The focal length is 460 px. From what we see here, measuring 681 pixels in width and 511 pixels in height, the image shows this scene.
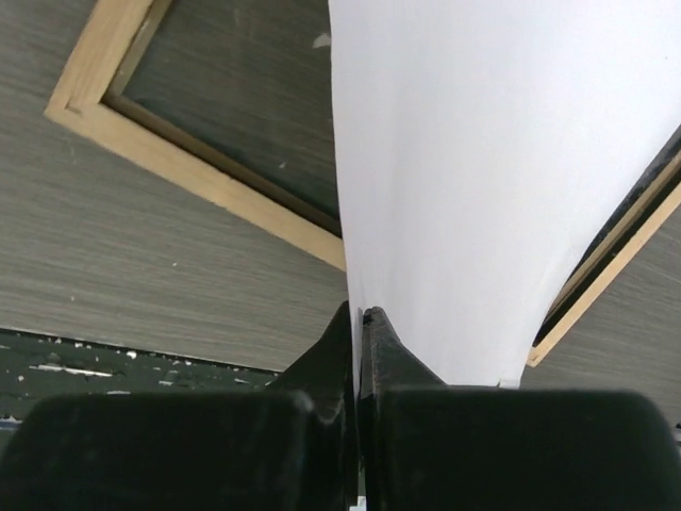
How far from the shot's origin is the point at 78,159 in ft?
0.713

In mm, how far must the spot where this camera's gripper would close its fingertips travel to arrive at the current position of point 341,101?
125

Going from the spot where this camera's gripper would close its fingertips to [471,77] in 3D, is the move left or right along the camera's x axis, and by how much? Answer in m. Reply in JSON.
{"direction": "right", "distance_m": 0.063}

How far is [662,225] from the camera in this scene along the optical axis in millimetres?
334

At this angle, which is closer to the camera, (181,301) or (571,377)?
(181,301)

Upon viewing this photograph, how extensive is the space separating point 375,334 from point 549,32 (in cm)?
22.2

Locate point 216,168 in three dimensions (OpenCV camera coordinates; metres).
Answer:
(-0.057, -0.041, 0.220)

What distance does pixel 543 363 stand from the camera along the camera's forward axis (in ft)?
1.211

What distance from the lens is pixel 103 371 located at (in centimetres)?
26.9

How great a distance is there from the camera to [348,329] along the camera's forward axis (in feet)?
0.386

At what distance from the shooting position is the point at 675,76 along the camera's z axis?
0.912 ft

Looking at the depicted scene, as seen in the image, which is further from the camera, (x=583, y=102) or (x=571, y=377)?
(x=571, y=377)

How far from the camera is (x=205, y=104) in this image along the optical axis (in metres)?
0.218

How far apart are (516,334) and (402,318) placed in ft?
0.340

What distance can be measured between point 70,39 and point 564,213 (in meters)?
0.290

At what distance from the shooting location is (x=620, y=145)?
11.47 inches

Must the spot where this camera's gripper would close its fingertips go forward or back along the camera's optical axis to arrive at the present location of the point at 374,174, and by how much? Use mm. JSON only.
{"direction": "forward", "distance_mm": 97}

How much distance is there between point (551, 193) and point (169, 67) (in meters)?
0.233

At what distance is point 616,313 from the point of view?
0.366m

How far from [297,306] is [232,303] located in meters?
0.038

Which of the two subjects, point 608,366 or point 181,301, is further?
point 608,366

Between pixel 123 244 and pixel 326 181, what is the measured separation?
10.8 centimetres

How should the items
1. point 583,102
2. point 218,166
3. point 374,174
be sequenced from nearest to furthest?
point 218,166 < point 374,174 < point 583,102

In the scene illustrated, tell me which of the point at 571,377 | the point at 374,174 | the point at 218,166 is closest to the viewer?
the point at 218,166

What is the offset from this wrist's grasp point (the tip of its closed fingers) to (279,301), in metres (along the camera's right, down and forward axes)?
(-0.043, 0.008, 0.129)

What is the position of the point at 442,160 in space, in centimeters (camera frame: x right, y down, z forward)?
(5.8, -5.4, 25.7)

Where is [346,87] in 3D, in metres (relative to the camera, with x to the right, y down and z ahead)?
(0.003, -0.082, 0.226)
